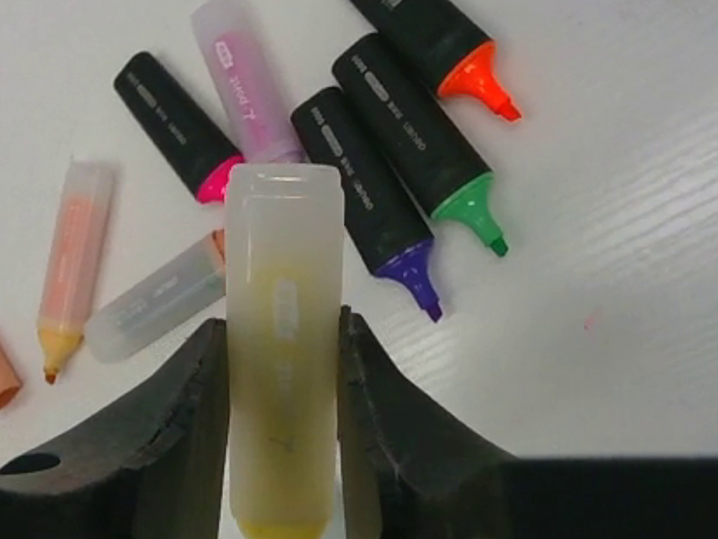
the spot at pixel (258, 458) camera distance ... 0.144m
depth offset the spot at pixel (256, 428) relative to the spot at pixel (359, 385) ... 0.040m
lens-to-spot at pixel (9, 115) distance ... 0.332m
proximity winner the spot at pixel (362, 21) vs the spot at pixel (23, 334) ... The spot at pixel (362, 21)
